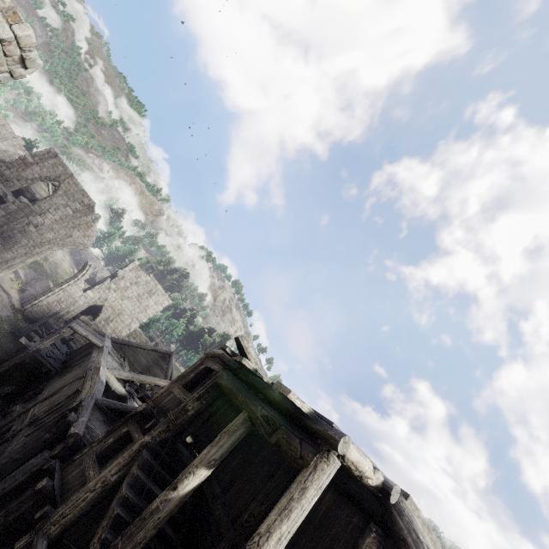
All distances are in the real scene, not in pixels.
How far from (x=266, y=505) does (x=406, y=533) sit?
315cm

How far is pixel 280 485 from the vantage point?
6762mm

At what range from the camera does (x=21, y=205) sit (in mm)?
21969

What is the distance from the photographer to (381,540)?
198 inches

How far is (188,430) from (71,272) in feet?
192

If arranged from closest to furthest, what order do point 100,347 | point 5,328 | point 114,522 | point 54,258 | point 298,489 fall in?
point 298,489
point 114,522
point 100,347
point 5,328
point 54,258

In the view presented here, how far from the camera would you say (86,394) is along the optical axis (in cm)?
1154

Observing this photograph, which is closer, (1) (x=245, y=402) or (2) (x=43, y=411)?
(1) (x=245, y=402)

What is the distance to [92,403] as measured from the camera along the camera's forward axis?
10523mm

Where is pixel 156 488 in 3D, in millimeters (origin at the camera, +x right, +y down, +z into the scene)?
(-2857, 5184, 6648)

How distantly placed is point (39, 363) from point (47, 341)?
6774 millimetres

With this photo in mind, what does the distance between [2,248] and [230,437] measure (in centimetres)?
3034

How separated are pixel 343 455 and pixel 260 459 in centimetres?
403

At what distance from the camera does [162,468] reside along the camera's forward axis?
7.04m

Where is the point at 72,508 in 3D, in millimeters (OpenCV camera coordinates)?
(-4640, 5369, 6305)

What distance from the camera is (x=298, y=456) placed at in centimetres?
481

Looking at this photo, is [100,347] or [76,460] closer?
[76,460]

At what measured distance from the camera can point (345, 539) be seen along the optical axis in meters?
5.33

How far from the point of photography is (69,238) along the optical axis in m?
27.3

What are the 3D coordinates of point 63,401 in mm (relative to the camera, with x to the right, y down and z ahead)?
(-9304, 5567, 12078)

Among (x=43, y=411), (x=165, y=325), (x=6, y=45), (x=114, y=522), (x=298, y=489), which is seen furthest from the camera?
(x=165, y=325)

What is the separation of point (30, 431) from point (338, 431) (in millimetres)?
12269

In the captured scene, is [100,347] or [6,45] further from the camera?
[100,347]
